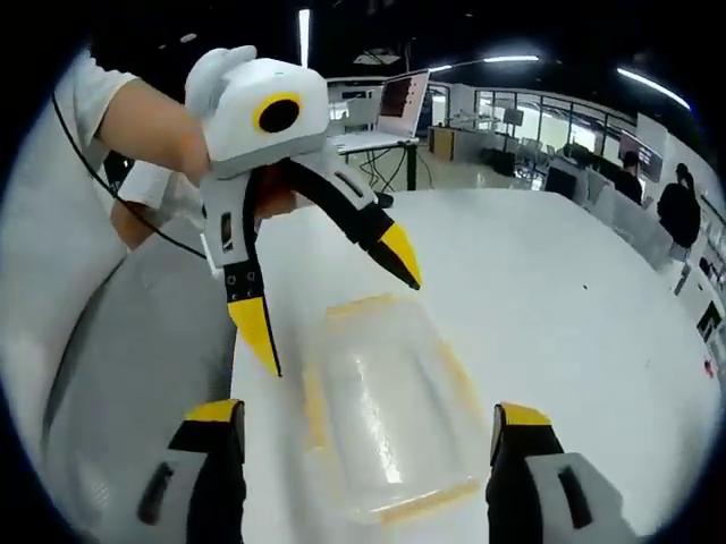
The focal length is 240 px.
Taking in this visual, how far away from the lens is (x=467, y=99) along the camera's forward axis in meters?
3.96

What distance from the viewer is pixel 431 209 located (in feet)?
1.77

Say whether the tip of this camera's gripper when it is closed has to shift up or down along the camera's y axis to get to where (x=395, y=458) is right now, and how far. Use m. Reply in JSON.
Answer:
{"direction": "down", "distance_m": 0.096}

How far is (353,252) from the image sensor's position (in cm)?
41.6

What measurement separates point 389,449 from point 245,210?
0.22 metres

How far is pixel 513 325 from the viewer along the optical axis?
10.67 inches

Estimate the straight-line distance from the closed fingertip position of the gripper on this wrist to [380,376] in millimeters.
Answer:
116

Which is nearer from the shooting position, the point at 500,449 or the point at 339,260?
the point at 500,449

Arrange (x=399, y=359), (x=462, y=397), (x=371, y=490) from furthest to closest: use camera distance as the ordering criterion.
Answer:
(x=399, y=359), (x=462, y=397), (x=371, y=490)

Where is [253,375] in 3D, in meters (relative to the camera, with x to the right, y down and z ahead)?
(-0.128, 0.101, 0.242)

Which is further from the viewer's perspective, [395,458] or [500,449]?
[395,458]

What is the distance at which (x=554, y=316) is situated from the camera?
0.27 meters

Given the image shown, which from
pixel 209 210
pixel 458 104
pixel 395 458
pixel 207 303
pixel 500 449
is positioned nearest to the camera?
pixel 500 449

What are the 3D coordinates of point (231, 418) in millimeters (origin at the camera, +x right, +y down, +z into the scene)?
(-56, 55, 79)

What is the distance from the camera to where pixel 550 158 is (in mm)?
2874

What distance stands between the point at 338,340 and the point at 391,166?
2987 mm

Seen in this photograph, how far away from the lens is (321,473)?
16.3 cm

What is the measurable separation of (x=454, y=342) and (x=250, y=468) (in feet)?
0.86

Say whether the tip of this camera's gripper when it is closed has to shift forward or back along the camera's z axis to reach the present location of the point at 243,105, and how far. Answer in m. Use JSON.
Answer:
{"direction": "back", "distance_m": 0.044}

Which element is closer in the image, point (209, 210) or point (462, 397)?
point (209, 210)

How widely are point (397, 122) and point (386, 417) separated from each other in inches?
31.06

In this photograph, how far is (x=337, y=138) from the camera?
709 millimetres

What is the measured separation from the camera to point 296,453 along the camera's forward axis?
177 millimetres

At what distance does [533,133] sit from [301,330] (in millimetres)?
5540

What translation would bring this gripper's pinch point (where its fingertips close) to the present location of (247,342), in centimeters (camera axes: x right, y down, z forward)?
(-8.0, -2.3, -0.1)

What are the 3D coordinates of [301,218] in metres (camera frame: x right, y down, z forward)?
(-0.152, -0.170, 0.544)

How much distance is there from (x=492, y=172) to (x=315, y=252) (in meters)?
4.30
